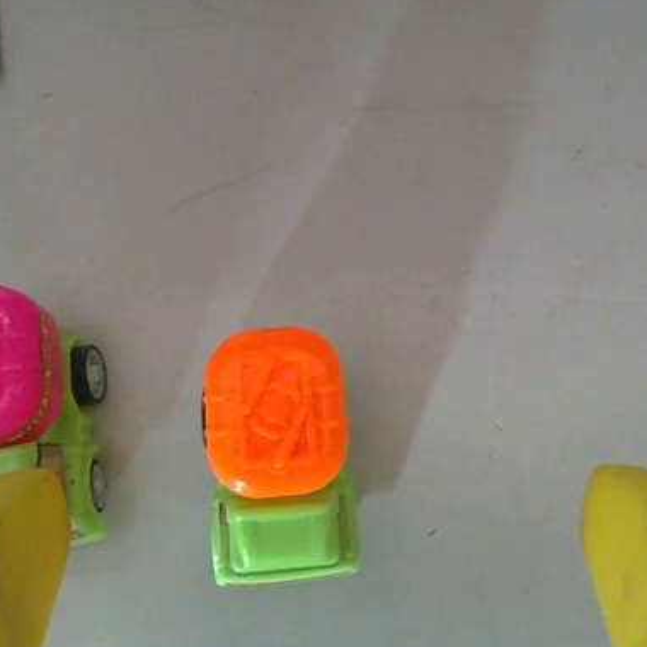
Give the straight-line distance between the orange-topped green toy located at 274,424 and the tool tip. Give it in centimetres. Just the number.
2.4
